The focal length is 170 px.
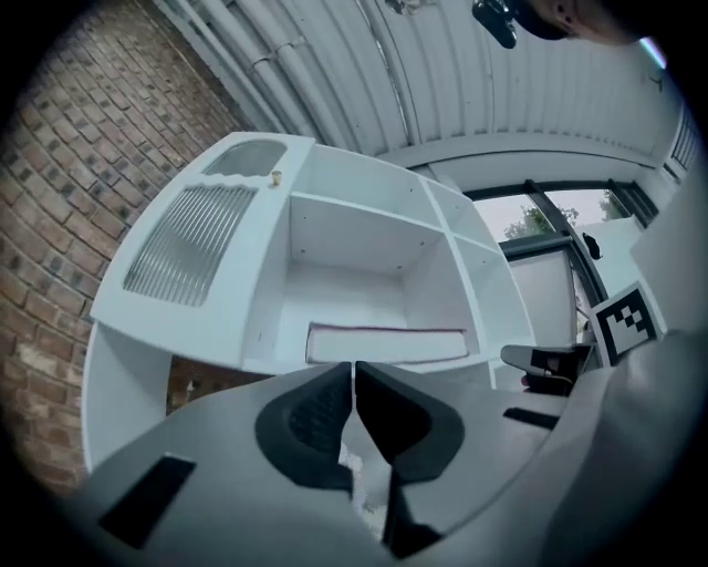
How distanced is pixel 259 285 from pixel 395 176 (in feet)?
2.077

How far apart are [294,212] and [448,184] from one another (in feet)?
4.212

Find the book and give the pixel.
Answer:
(384, 343)

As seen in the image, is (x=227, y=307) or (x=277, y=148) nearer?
(x=227, y=307)

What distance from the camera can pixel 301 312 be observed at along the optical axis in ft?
1.560

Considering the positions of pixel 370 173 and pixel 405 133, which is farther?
pixel 405 133

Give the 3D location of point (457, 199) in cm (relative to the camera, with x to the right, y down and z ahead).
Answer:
(47.4, -37.8, 65.2)

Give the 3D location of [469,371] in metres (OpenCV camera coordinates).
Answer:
(0.259, 0.201, 0.306)

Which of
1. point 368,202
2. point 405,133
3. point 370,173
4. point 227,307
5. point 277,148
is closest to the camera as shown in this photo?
point 227,307

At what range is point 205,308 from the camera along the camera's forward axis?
0.168m

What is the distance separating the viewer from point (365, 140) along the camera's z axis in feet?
4.170

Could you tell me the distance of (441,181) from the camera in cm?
112.8

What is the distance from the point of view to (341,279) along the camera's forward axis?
557mm

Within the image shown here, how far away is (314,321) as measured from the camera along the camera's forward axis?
18.69 inches

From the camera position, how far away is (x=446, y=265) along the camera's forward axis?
1.340 feet

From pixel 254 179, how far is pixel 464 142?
6.010 feet

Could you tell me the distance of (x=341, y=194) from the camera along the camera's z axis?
64.2 centimetres

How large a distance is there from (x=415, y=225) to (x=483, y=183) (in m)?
1.727
